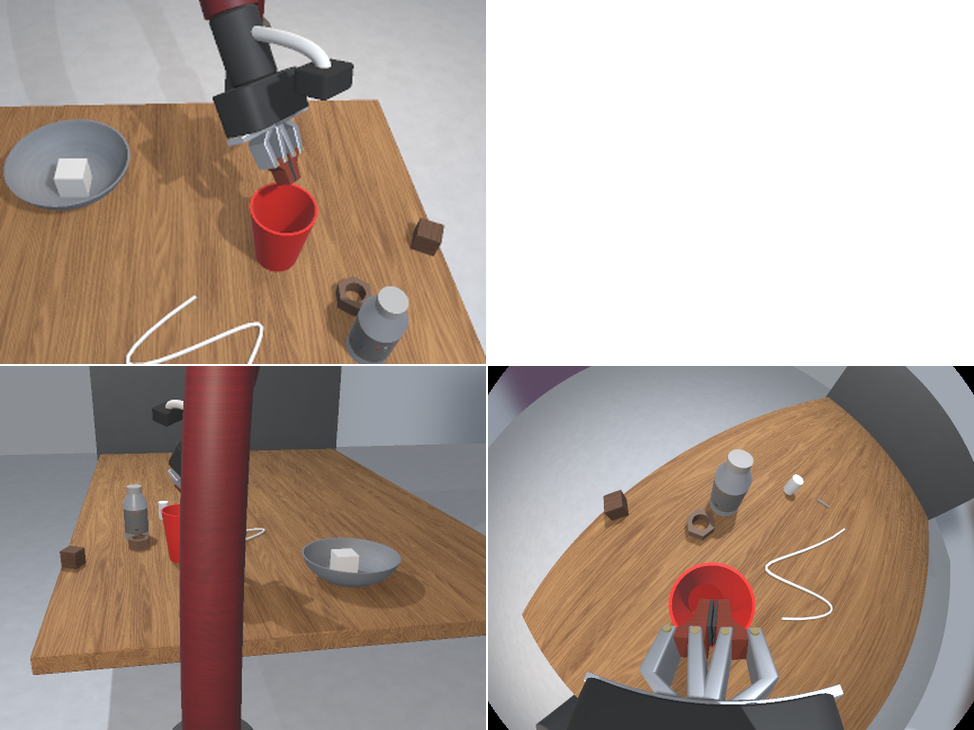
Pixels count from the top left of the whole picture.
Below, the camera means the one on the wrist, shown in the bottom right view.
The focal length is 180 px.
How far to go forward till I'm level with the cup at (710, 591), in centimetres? 11.3 cm
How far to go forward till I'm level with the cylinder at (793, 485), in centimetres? 22.8 cm
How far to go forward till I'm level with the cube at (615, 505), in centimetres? 14.0 cm
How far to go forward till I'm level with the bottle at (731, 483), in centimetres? 13.1 cm
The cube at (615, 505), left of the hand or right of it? left
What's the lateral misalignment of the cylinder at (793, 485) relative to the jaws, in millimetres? right 123 mm
